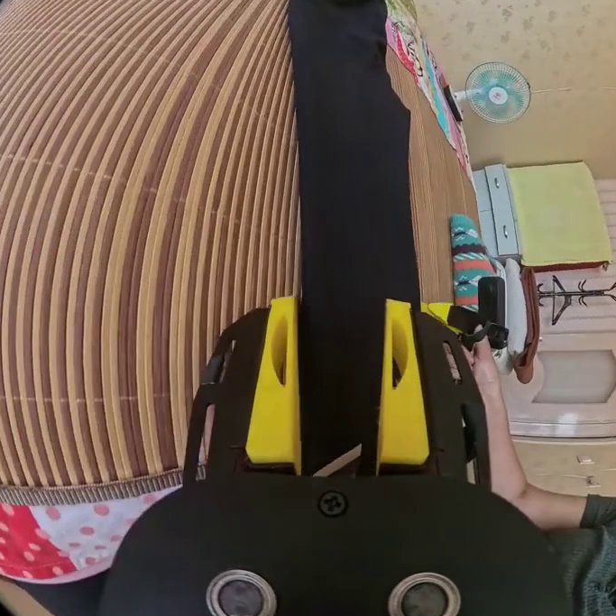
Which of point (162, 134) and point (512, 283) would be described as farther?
point (512, 283)

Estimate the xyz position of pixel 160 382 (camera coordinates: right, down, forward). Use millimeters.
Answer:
(-94, 46, 145)

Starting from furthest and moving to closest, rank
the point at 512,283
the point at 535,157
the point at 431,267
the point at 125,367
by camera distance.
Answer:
the point at 535,157, the point at 512,283, the point at 431,267, the point at 125,367

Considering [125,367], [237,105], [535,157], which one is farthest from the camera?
[535,157]

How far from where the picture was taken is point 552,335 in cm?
173.0

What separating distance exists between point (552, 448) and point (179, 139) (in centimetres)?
217.0

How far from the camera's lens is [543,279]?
1.773 metres

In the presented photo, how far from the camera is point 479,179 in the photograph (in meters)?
1.911

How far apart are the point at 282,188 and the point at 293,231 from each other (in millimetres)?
42

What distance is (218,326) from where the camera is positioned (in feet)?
0.577

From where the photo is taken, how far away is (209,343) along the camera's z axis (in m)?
0.170

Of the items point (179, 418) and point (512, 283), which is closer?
point (179, 418)

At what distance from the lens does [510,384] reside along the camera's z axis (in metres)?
2.013

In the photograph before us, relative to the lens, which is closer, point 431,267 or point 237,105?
point 237,105

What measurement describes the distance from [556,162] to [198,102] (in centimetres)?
302.6

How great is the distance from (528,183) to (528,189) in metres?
0.068

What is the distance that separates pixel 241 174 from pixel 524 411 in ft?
9.911

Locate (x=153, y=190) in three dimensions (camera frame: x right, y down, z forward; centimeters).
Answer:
(-10.3, -7.5, 14.3)

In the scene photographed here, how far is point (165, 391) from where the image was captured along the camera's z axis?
146 mm

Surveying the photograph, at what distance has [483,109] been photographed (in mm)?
994

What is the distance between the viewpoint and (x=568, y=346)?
5.265 feet

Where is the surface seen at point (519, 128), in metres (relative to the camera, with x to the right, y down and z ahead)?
(1.662, -1.497, 1.278)

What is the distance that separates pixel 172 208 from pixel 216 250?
4.3cm
